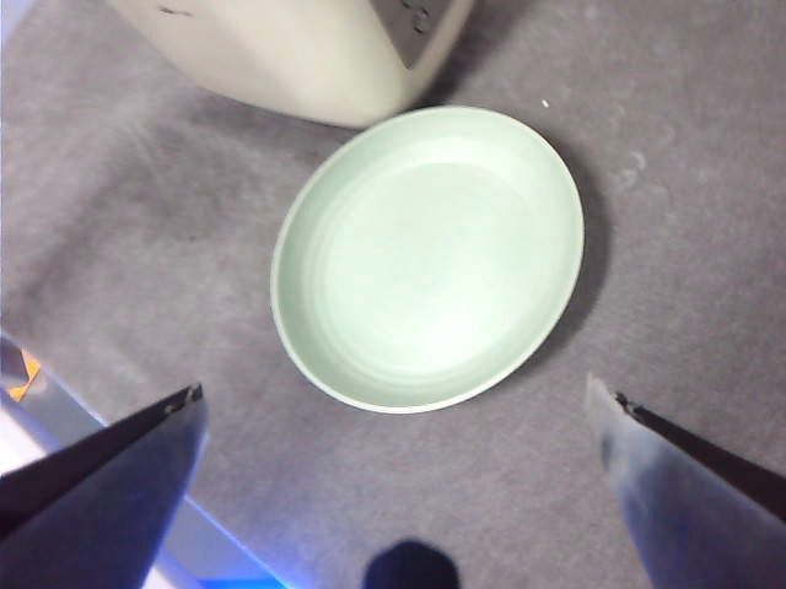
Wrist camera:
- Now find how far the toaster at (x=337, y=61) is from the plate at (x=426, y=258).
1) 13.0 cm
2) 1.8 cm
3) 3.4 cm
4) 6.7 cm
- 1
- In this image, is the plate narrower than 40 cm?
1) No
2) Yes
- 2
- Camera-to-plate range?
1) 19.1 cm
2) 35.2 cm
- 2
